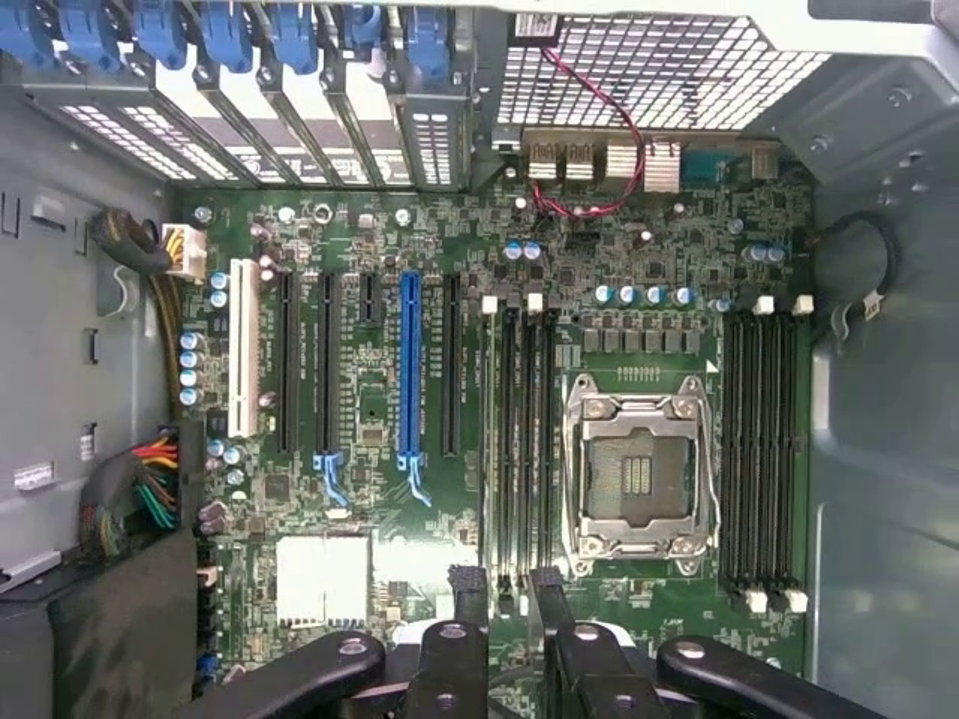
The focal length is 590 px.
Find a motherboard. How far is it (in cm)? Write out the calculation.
Pixel: (435, 382)
Endpoints: (207, 421), (807, 418)
Apparent size = sqrt((807 - 207)**2 + (421 - 418)**2) = 600 px
Real size ~ 30.9 cm
Depth = focal length * real size / apparent size = 590 * 30.9 / 600 = 30.4 cm
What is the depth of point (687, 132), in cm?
27.0
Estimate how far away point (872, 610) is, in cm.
26.3
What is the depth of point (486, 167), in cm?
29.9
